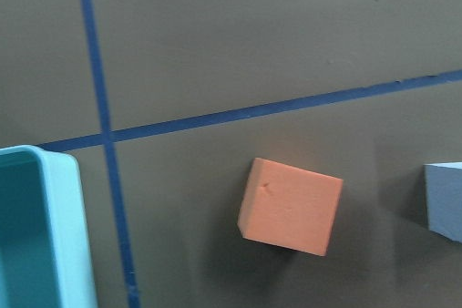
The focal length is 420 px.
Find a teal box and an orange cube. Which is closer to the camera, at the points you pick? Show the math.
Teal box: at (5, 264), depth ~ 36.3 cm
Orange cube: at (289, 205), depth ~ 32.0 cm
Compare the depths: 32.0 < 36.3
Closer: orange cube
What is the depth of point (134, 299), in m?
0.368
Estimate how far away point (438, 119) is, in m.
0.385
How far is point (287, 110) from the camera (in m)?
0.379
